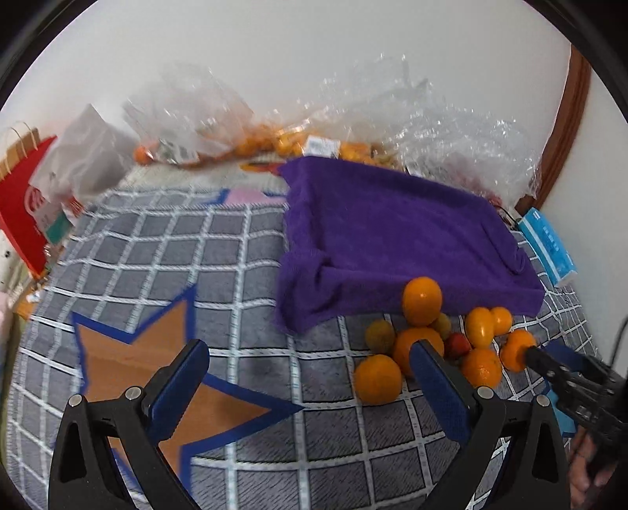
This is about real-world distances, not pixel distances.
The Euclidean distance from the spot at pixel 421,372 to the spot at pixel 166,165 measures 40.8 centimeters.
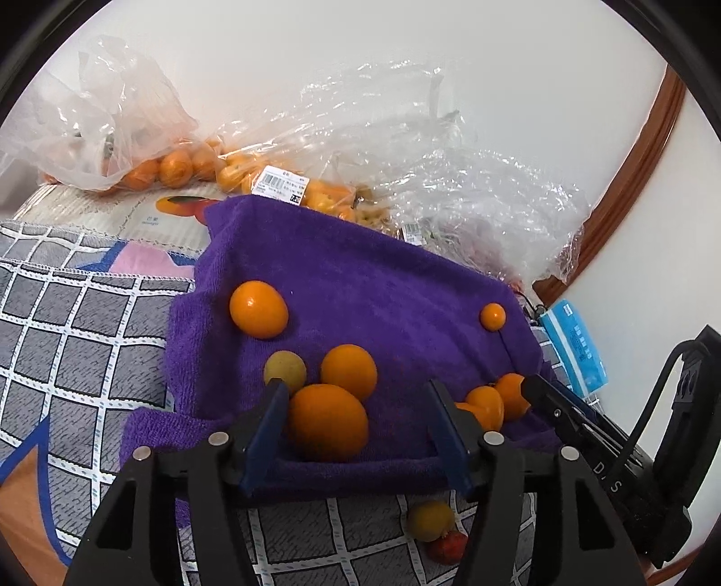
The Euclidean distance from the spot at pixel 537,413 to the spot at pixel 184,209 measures 39.8 centimeters.
